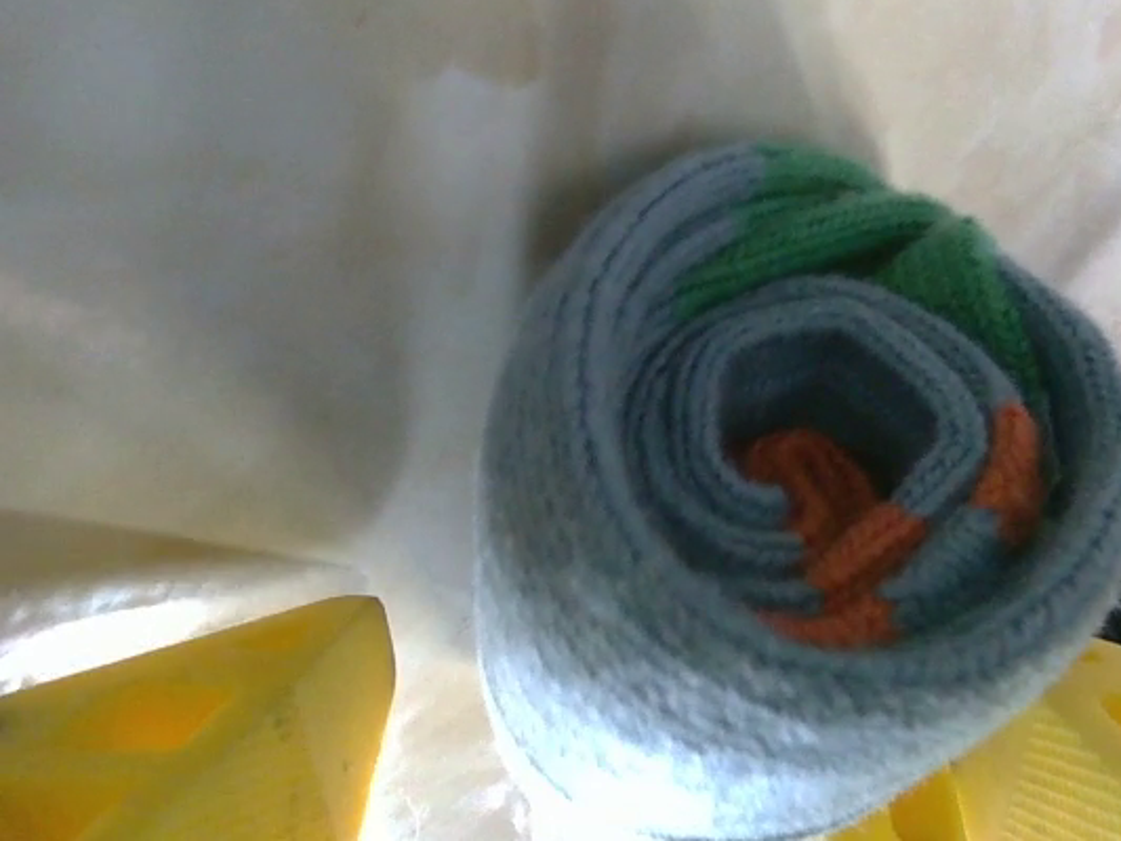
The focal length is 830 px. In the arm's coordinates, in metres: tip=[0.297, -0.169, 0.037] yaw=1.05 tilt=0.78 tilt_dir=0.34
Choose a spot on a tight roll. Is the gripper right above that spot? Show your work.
Tight roll: pixel (779, 577)
Going straight down, the gripper lands at: (554, 492)
Gap right in the image ≈ 0.004 m
Gap up in the image ≈ 0.033 m (measured in the arm's xy plane; from this camera angle, the point appears below the landing spot)
Image right, in the arm's axes = (cos(yaw), sin(yaw)) = (cos(1.05), sin(1.05)) = (0.498, 0.867)
Image up, in the arm's axes = (-sin(yaw), cos(yaw)) = (-0.867, 0.498)
Move = gap right × image right + gap up × image up = 0.004 × (0.498, 0.867) + 0.033 × (-0.867, 0.498) = (-0.027, 0.020) m
Target = tip + move = (0.297, -0.169) + (-0.027, 0.020) = (0.270, -0.149) m
Distance to move = √((-0.027)² + 0.020²) = 0.034 m
Lined up (within 0.02 m)? 0.034 ≥ 0.02, so no
